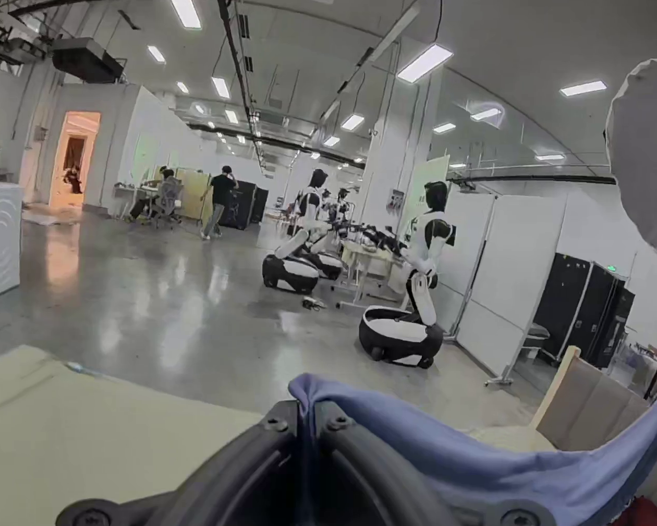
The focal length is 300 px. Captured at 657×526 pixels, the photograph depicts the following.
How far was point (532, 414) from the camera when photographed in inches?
75.58

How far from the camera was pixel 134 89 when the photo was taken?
15.705ft

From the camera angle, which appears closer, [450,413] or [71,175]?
[450,413]

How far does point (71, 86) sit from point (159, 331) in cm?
696.9

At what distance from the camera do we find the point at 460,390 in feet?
7.041

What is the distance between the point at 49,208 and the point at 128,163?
208.2cm

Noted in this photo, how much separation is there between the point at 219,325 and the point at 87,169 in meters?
5.975

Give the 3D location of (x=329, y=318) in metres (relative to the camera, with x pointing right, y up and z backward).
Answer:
(0.017, -0.585, -3.087)

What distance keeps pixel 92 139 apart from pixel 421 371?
7.580 meters

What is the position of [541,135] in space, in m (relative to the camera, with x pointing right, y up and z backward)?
(5.966, 3.551, -6.433)

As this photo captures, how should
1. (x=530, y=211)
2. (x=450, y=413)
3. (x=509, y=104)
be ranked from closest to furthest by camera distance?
(x=450, y=413)
(x=530, y=211)
(x=509, y=104)

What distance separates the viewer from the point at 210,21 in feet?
15.743

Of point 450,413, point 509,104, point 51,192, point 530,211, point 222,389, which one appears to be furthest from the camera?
point 509,104

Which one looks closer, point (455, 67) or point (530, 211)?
point (530, 211)

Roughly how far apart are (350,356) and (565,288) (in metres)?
3.228

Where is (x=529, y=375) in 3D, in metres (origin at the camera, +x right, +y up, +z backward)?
(2.308, -1.239, -2.724)

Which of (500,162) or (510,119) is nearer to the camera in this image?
(510,119)

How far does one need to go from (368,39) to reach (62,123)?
281.25 inches

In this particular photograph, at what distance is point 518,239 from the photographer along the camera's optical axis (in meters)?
2.569

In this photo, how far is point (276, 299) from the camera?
329.3 centimetres

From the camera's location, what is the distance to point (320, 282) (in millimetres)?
4550

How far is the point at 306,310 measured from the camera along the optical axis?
317.3 centimetres

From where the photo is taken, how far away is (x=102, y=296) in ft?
6.815
